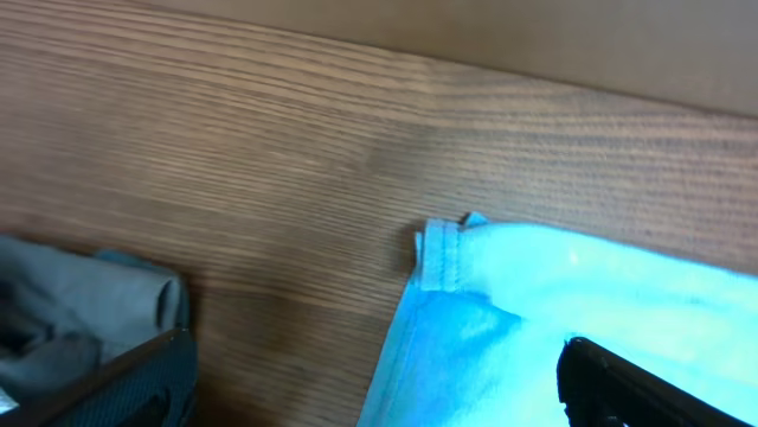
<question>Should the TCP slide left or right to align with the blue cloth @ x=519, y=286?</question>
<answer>right</answer>
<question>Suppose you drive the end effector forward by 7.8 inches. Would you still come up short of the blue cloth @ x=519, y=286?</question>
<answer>no</answer>
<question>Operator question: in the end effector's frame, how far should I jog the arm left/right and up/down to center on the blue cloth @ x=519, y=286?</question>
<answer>right 3.1 inches, down 2.4 inches</answer>
